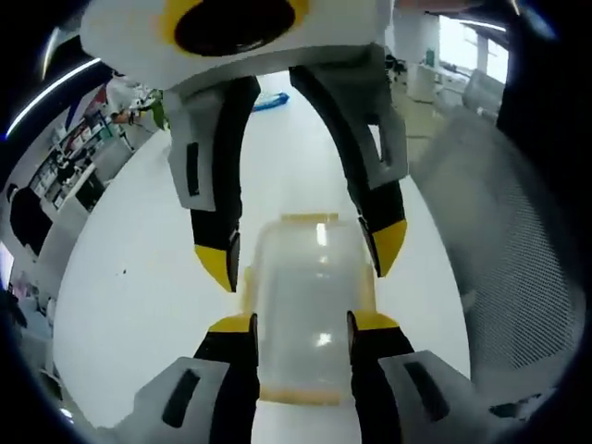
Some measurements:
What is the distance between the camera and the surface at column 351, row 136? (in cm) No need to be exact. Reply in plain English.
7 centimetres or so.
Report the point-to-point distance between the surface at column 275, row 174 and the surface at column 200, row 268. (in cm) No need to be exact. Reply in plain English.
Around 23 centimetres, point to point.
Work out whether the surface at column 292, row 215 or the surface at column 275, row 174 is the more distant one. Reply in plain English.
The surface at column 275, row 174.
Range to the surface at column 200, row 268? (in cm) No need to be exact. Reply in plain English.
Somewhere near 27 centimetres.
